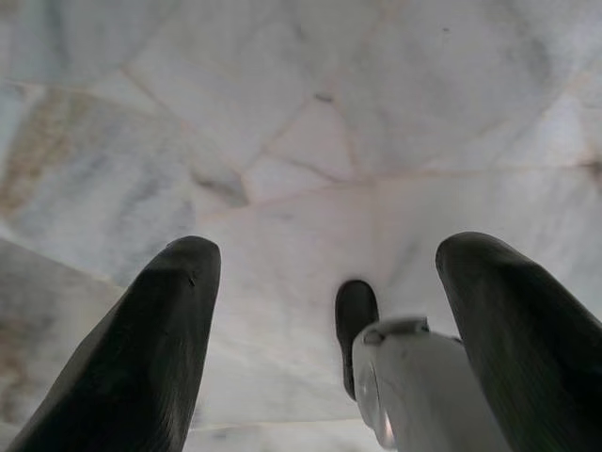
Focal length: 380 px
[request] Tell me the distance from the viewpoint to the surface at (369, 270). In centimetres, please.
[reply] 64.0 centimetres or so.
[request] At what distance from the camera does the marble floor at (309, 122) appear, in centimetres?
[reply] Its depth is about 65.6 centimetres.
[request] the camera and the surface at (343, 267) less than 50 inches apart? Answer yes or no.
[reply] Yes.
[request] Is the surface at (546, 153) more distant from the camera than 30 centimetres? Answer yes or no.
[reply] Yes.
